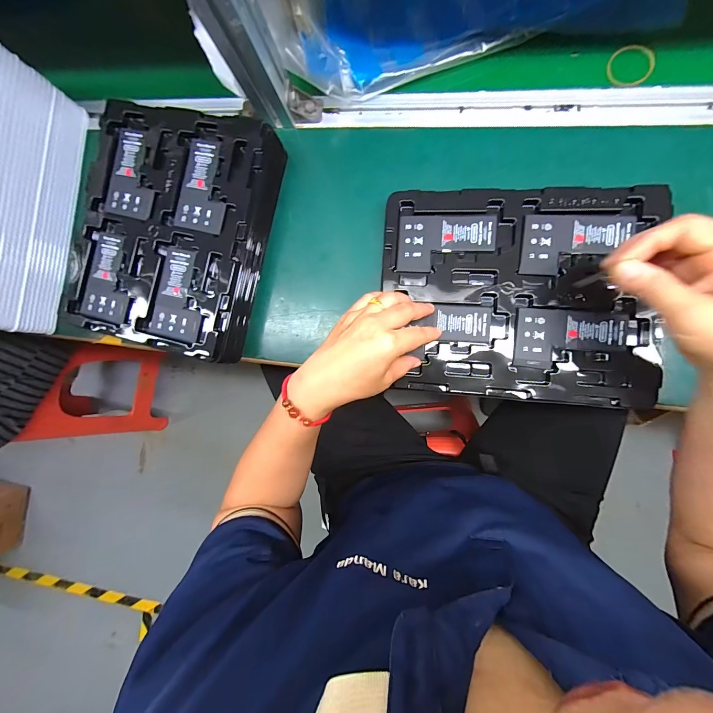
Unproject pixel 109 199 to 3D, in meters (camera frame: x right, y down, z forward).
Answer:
(-0.301, -0.191, 0.378)

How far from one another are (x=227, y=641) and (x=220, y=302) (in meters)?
0.293

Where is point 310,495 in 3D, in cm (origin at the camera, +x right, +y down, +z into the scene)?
(-7.6, 23.0, 51.5)

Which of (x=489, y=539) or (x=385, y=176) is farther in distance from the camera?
(x=385, y=176)

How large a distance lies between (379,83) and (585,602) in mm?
535

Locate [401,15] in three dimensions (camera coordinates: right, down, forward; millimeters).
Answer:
(51, -389, 354)

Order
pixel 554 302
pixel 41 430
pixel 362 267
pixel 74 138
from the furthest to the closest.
pixel 41 430 → pixel 74 138 → pixel 362 267 → pixel 554 302

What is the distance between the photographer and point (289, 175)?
398 millimetres

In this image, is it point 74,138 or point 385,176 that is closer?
point 385,176

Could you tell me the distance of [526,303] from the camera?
1.078 ft

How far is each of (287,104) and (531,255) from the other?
1.080 feet

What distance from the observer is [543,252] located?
0.324 meters

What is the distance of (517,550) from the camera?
0.873 feet

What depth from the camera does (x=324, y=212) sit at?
39.0cm

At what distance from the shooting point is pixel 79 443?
49.34 inches

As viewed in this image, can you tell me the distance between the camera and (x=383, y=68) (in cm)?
36.0

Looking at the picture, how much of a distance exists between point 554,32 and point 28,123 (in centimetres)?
62.7

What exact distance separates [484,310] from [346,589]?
28.1 centimetres

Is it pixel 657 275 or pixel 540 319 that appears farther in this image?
pixel 540 319

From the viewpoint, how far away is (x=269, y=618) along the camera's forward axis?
0.627ft

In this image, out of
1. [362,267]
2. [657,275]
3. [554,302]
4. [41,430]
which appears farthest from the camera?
[41,430]

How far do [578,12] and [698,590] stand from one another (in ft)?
1.901

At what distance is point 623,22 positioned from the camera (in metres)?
0.323
